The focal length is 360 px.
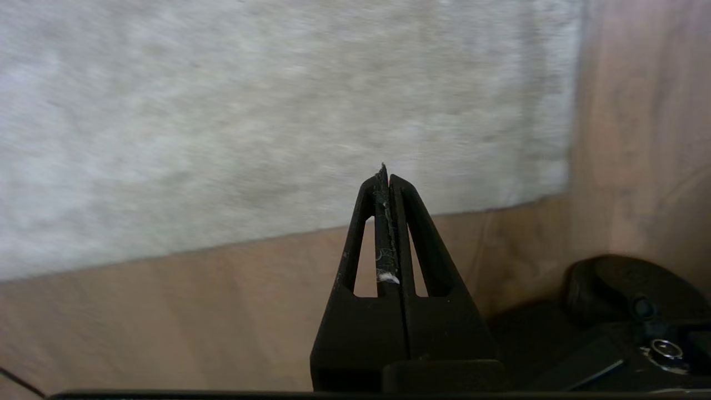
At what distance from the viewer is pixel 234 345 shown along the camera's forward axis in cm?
60.5

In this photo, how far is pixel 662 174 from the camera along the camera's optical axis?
0.469 metres

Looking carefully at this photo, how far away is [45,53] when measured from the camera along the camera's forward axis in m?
0.416

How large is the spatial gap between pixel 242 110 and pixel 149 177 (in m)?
0.162

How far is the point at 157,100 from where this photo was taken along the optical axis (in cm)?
43.3

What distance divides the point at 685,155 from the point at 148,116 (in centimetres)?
67.9

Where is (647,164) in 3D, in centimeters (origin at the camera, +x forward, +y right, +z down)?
(46.3, 37.8, -5.4)

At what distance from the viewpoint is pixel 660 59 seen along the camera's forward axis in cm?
41.2

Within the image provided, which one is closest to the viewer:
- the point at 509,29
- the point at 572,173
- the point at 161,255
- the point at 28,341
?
the point at 509,29

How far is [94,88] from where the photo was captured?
0.430 meters

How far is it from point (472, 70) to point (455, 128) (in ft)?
0.217

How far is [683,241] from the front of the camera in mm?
509

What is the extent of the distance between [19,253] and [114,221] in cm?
17.9

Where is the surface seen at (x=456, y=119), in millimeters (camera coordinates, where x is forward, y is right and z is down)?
(429, 119, -103)

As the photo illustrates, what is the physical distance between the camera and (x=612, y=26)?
0.399 meters

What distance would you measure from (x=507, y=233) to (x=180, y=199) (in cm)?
45.6

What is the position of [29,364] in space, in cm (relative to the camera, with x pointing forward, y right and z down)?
(64.3, -58.8, 28.5)

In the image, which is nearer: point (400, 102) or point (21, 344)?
point (400, 102)

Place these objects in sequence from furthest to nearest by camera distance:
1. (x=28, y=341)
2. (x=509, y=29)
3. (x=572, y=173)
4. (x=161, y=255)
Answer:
(x=28, y=341), (x=161, y=255), (x=572, y=173), (x=509, y=29)

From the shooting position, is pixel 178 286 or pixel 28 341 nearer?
pixel 178 286

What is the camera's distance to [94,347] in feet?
2.041

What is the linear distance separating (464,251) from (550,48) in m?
0.279

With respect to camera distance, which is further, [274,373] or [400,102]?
[274,373]
